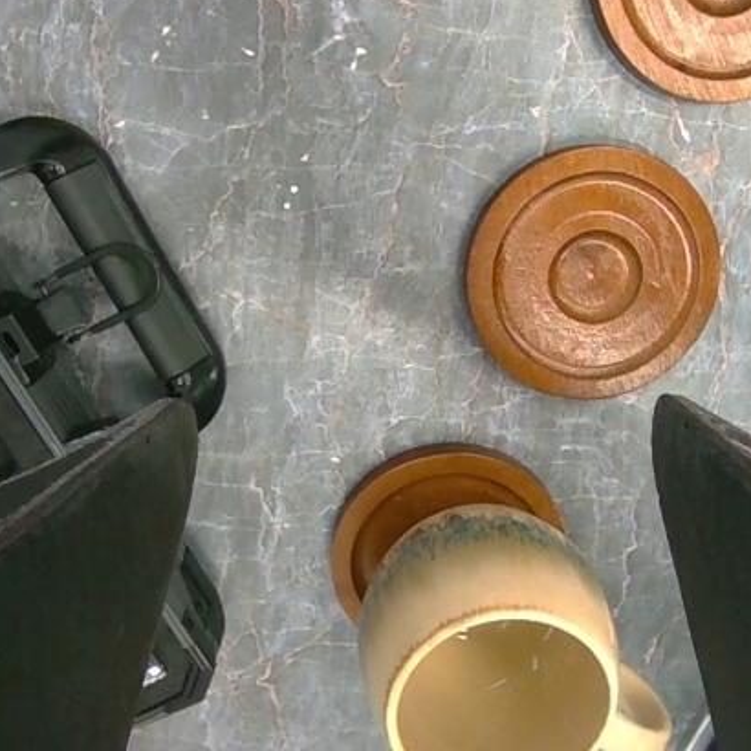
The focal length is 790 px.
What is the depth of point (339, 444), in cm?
35.7
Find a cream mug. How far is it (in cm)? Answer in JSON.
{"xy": [495, 676], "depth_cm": 34.1}
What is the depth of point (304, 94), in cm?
31.6
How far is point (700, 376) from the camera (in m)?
0.363
